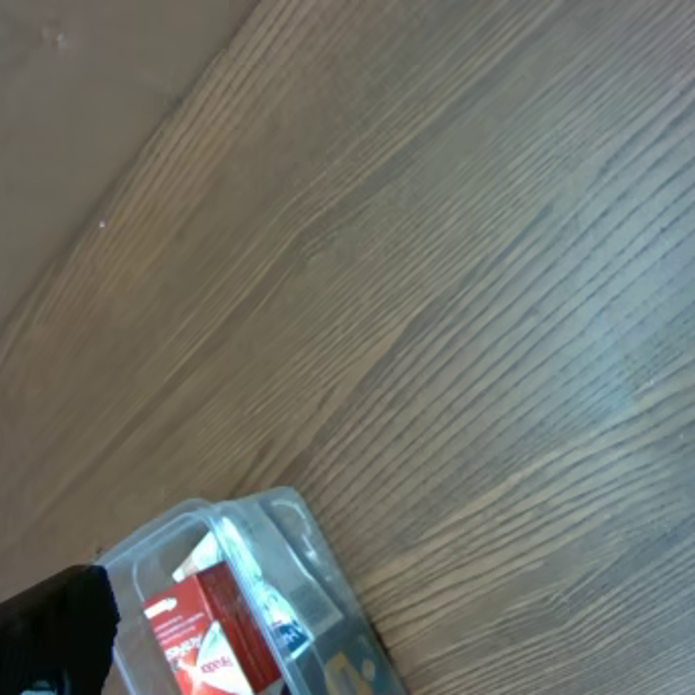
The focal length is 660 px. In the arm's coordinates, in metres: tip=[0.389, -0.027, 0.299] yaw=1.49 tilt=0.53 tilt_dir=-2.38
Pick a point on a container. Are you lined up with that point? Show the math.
Container: pixel (339, 677)
Going straight down, the gripper lands at: (637, 384)
Offset right in the image ≈ -0.169 m
Offset up in the image ≈ -0.192 m
Image right, in the arm's axes = (cos(yaw), sin(yaw)) = (cos(1.49), sin(1.49)) = (0.081, 0.997)
Image up, in the arm's axes = (-sin(yaw), cos(yaw)) = (-0.997, 0.081)
Move = offset right · image right + offset up · image up = -0.169 · (0.081, 0.997) + (-0.192) · (-0.997, 0.081) = (0.178, -0.184) m
Goal = tip + move = (0.389, -0.027) + (0.178, -0.184) = (0.567, -0.211) m
Distance to move = √(0.178² + (-0.184)²) = 0.256 m
Lined up (within 0.02 m)? 0.256 ≥ 0.02, so no
